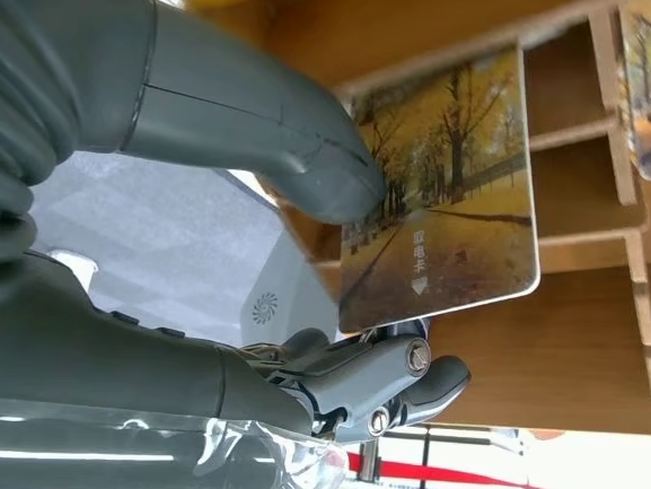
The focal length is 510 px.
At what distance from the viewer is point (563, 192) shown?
0.434 ft

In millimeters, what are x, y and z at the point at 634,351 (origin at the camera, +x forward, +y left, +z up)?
(166, -108, -37)

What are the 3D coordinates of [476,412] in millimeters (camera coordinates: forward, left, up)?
(196, -60, -67)

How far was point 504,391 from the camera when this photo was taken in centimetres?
19.2

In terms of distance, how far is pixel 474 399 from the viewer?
0.653 feet

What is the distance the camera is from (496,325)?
0.679ft

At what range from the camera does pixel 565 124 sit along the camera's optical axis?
0.370 ft

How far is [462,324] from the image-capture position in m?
0.22

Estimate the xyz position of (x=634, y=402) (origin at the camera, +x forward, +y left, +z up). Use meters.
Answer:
(0.159, -0.103, -0.053)

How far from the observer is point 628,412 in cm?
15.9

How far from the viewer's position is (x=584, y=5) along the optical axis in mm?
94

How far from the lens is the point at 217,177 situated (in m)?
1.82
